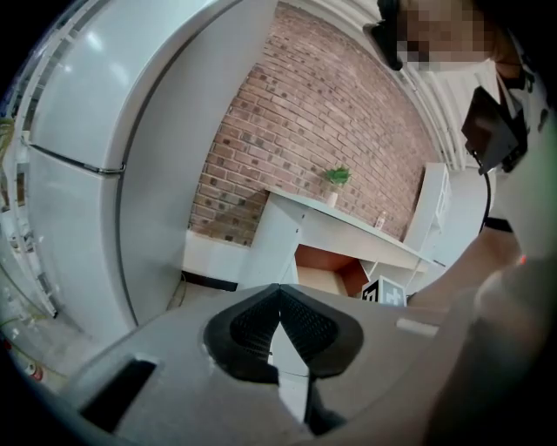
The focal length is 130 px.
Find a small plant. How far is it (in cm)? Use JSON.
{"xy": [339, 175], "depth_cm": 71.1}
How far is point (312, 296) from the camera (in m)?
0.084
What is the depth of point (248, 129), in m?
0.647
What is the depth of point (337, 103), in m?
0.720
